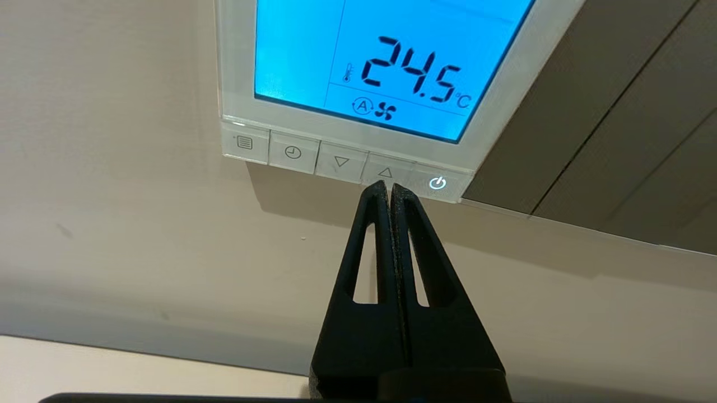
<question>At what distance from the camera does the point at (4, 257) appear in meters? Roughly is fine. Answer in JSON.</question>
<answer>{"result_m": 0.21}</answer>
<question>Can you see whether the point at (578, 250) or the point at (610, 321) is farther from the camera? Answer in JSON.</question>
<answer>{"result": "point at (610, 321)"}</answer>
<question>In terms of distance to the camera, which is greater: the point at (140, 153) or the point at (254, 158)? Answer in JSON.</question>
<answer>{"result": "point at (140, 153)"}</answer>
